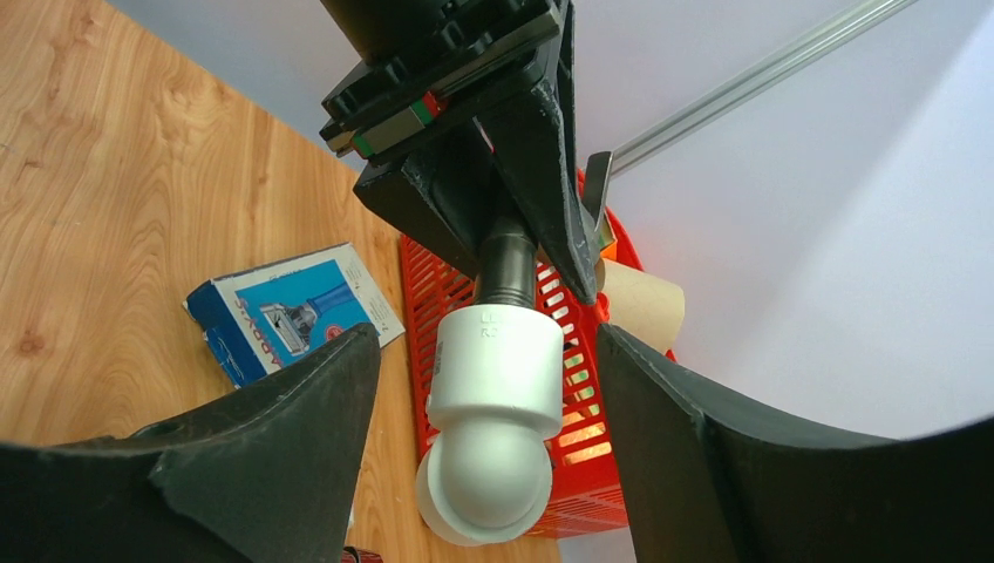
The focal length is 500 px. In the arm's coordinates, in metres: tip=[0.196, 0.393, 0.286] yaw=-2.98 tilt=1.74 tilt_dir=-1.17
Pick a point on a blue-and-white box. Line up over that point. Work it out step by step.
Blue-and-white box: at (271, 310)
Going straight down, the gripper lands at: (471, 339)
Gap right in the picture ~ 0.017 m (measured parallel to the ground, though from here the point appears left of the landing spot)
Gap up in the picture ~ 0.206 m
Picture right, in the arm's axes = (cos(yaw), sin(yaw)) = (cos(-2.98), sin(-2.98)) = (-0.987, -0.161)
Picture up, in the arm's axes = (-sin(yaw), cos(yaw)) = (0.161, -0.987)
Move = gap right * picture right + gap up * picture up = 0.017 * (-0.987, -0.161) + 0.206 * (0.161, -0.987) = (0.016, -0.206) m
Goal = tip + move = (0.196, 0.393) + (0.016, -0.206) = (0.212, 0.187) m
Distance to move = sqrt(0.016**2 + (-0.206)**2) = 0.207 m
Already lined up (within 0.02 m)? 0.207 >= 0.02, so no
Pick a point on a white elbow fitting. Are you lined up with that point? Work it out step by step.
White elbow fitting: at (495, 399)
Going straight down, the gripper lands at: (471, 339)
Gap right in the picture ~ 0.002 m
Gap up in the picture ~ -0.026 m
Picture right, in the arm's axes = (cos(yaw), sin(yaw)) = (cos(-2.98), sin(-2.98)) = (-0.987, -0.161)
Picture up, in the arm's axes = (-sin(yaw), cos(yaw)) = (0.161, -0.987)
Move = gap right * picture right + gap up * picture up = 0.002 * (-0.987, -0.161) + (-0.026) * (0.161, -0.987) = (-0.006, 0.025) m
Goal = tip + move = (0.196, 0.393) + (-0.006, 0.025) = (0.190, 0.418) m
Distance to move = sqrt((-0.006)**2 + 0.025**2) = 0.026 m
Lined up (within 0.02 m)? 0.026 >= 0.02, so no
